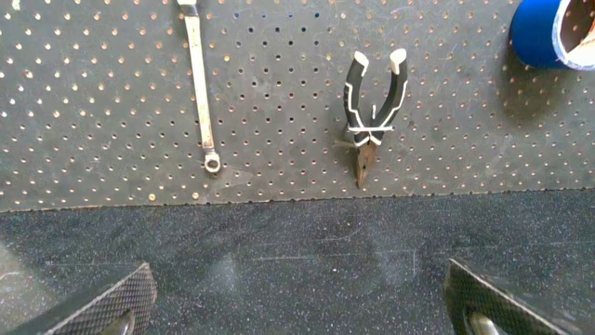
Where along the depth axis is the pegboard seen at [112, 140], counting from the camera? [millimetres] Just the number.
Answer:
330
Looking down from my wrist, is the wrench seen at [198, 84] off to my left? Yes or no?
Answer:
yes
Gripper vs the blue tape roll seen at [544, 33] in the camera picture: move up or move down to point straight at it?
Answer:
up
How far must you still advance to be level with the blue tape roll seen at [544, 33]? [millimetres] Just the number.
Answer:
243
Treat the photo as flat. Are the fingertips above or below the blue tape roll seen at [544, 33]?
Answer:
below
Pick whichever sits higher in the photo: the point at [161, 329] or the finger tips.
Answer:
the finger tips
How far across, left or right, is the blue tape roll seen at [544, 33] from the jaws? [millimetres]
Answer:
216 right
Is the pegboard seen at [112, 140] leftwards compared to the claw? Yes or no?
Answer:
yes
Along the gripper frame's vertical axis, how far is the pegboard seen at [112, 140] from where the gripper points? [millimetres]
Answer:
45 down
